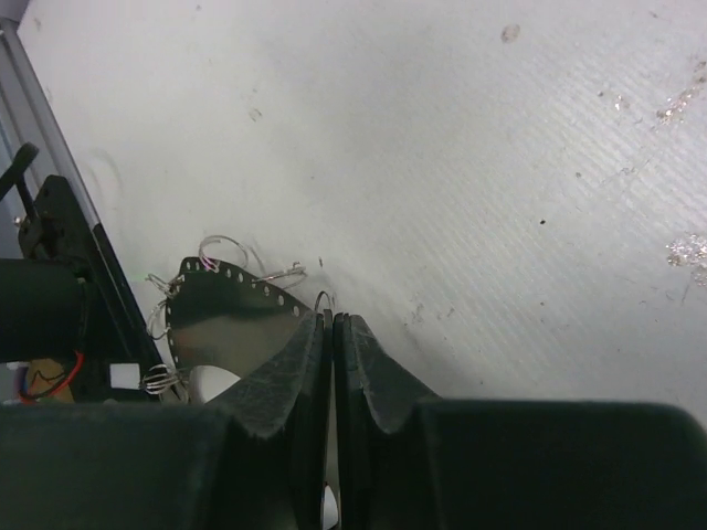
Q1. Is point (x=671, y=129) nearer the camera than point (x=452, y=465), or is it the reverse?
1. point (x=452, y=465)
2. point (x=671, y=129)
A1. 1

Q2. Is point (x=579, y=414) nearer the camera than point (x=694, y=268), or is it the reverse?
1. point (x=579, y=414)
2. point (x=694, y=268)
A2. 1

Q3. Is point (x=286, y=250) nearer the camera than point (x=119, y=250), or is it the reverse?
1. point (x=286, y=250)
2. point (x=119, y=250)
A3. 1

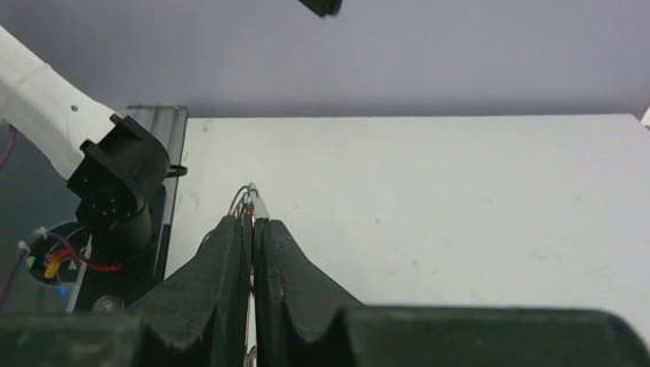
Q4. Is point (x=345, y=188) nearer the camera than point (x=147, y=158), or is it the reverse?
1. point (x=147, y=158)
2. point (x=345, y=188)
A4. 1

Q5. Is point (x=196, y=197) nearer the camera than point (x=236, y=81), or is it the reverse?
1. point (x=236, y=81)
2. point (x=196, y=197)
A5. 2

